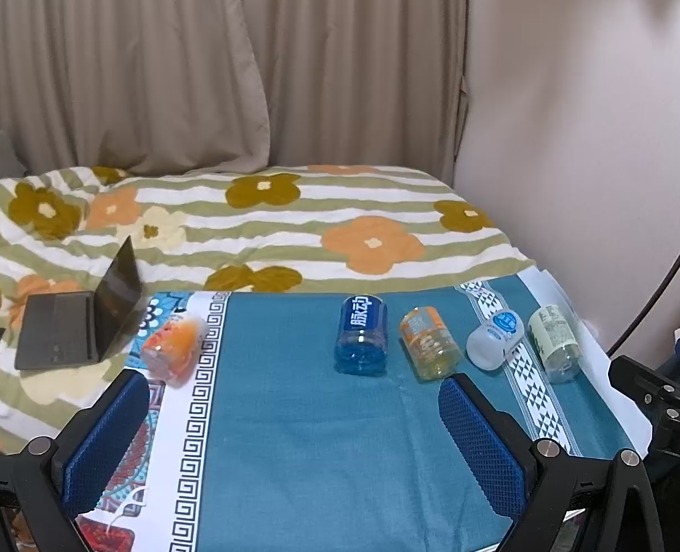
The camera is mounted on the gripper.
### which one closer to camera, the orange cup near (174, 345) or point (551, 334)?
The orange cup near (174, 345)

### Distance of the blue label near (507, 322) from the lens? (in m) A rough figure will do.
0.43 m

### Tell me the distance from the viewpoint to point (176, 420). (in m) A rough figure will do.
0.34 m

